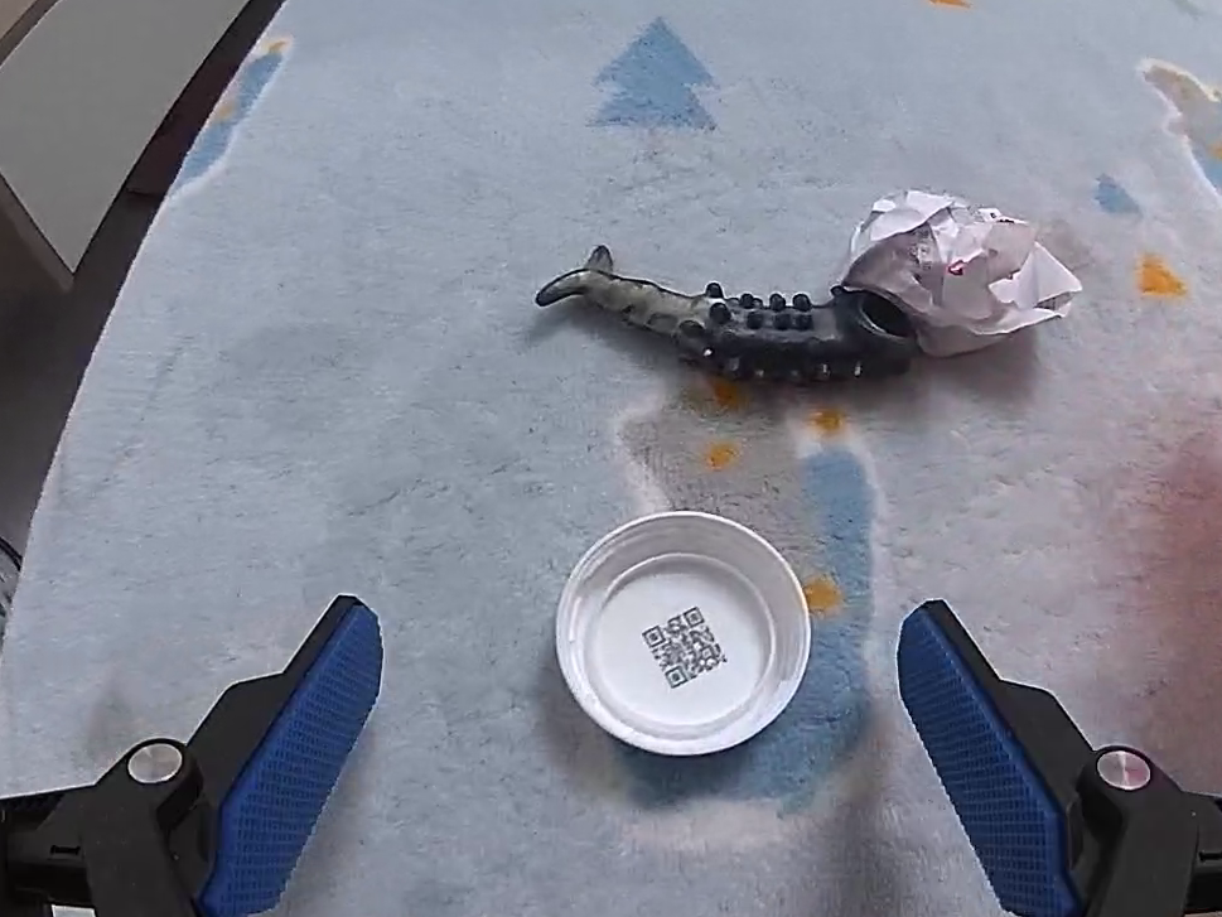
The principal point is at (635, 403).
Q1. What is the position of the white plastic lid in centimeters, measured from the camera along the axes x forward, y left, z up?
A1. 13.0, -0.6, -3.6

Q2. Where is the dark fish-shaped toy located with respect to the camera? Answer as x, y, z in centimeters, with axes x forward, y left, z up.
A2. 14.6, -4.1, 1.3

